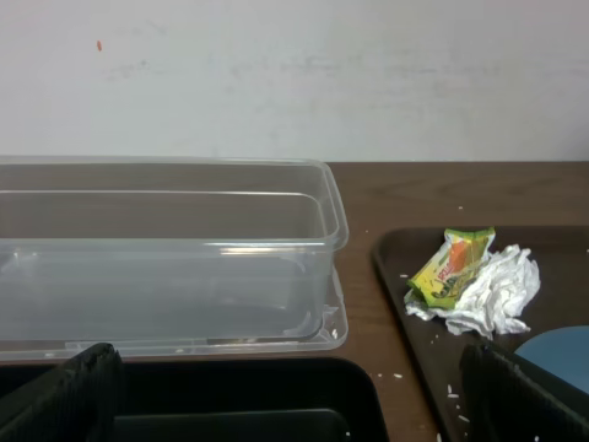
Identify the one closer to the camera: point 0,108 or point 207,251.
Answer: Point 207,251.
What distance is point 561,139 from the camera at? Round it.
Answer: Approx. 64 cm.
What's the depth of point 486,268 in this frame? Round it.
Answer: Approx. 35 cm.
Can you tell how far point 43,182 is from the camera? Round it.
Answer: Approx. 36 cm.
Is point 517,216 less than 70 cm away from where the picture was taken? Answer yes or no.
Answer: Yes.
